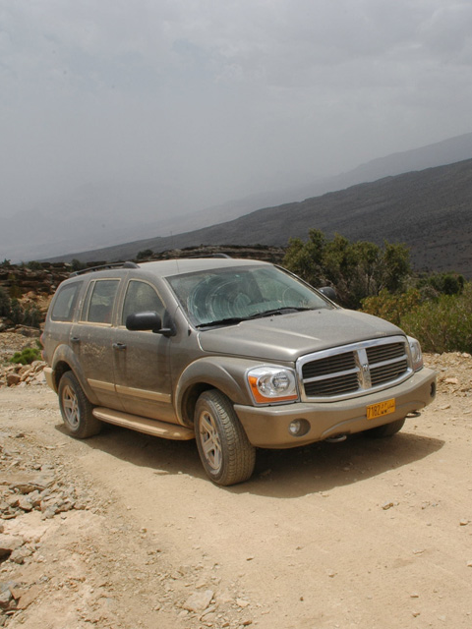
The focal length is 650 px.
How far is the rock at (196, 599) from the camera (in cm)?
378.3
